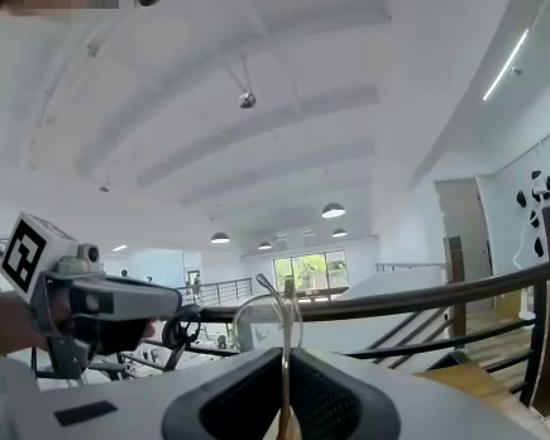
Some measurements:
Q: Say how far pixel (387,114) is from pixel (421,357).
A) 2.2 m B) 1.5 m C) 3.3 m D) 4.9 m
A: C) 3.3 m
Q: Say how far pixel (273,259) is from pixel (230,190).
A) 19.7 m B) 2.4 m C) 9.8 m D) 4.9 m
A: B) 2.4 m
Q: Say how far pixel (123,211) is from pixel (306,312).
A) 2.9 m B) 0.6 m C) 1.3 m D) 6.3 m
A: D) 6.3 m
